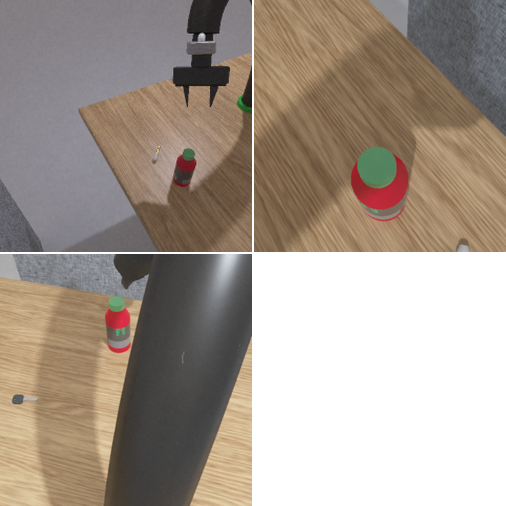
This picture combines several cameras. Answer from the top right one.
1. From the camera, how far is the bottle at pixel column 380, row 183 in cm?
23.4 cm
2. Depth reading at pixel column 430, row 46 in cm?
114.8 cm
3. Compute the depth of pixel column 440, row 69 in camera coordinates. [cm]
118.7 cm
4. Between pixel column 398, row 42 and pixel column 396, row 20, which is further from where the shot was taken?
pixel column 396, row 20
